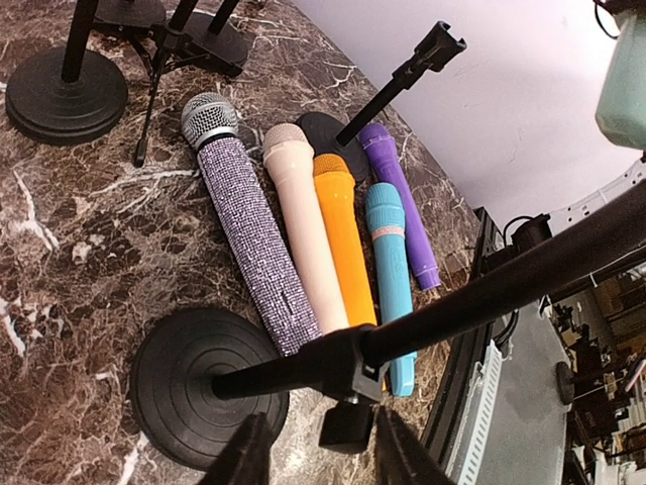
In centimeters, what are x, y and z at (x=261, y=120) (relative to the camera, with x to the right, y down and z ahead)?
(-5.9, -13.8, 36.9)

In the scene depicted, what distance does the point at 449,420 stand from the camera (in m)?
0.344

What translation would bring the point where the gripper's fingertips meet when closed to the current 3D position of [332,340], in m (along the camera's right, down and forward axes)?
(0.004, -0.021, 0.023)

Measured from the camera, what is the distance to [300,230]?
29.3 centimetres

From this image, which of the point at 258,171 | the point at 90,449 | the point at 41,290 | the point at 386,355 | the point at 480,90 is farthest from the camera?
the point at 480,90

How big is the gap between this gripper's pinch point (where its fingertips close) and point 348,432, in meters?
0.008

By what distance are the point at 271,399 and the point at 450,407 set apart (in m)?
0.249

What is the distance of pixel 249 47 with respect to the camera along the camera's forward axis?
0.426m

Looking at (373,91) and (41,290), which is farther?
(373,91)

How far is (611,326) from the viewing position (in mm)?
3810

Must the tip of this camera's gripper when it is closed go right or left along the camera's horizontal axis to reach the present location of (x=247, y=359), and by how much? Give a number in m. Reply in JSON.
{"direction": "left", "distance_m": 0.047}

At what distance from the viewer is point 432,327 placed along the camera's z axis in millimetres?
93

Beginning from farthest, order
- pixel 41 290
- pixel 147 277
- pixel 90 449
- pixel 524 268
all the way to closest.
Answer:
pixel 147 277 → pixel 41 290 → pixel 90 449 → pixel 524 268

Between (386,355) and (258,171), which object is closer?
(386,355)

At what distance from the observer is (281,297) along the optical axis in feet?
0.792

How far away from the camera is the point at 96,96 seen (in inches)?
8.86

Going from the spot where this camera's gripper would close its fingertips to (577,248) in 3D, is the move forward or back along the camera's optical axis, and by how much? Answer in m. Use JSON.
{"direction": "back", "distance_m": 0.029}

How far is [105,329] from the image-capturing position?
0.187 metres

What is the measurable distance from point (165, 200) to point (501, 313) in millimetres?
246

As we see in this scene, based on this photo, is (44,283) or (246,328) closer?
(44,283)

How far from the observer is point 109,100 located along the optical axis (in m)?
0.234

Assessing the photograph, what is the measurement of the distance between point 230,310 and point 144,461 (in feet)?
0.412

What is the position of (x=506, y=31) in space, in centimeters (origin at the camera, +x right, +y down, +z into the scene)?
(37.3, -41.2, 51.5)

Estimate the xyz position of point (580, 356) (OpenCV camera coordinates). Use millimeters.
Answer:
(2854, 1201, 2810)

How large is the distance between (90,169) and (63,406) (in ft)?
0.556

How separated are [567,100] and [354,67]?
1.448 feet

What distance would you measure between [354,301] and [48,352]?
9.40 inches
